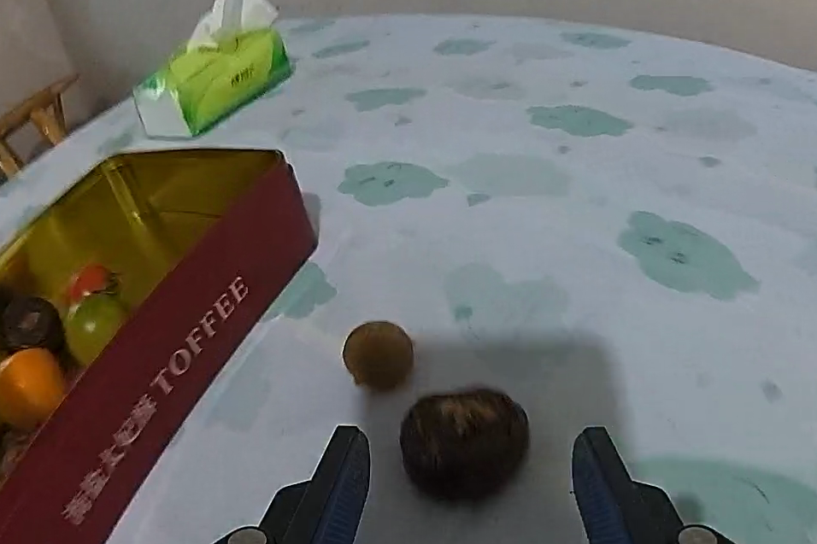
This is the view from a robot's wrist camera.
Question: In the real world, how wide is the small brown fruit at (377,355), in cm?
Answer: 2.5 cm.

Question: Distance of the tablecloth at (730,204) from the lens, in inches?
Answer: 9.6 in.

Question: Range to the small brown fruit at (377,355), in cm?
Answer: 17.7 cm.

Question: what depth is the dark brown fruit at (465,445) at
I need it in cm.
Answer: 14.4 cm.

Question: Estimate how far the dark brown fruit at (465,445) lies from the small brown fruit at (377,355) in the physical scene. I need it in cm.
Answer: 5.0 cm.

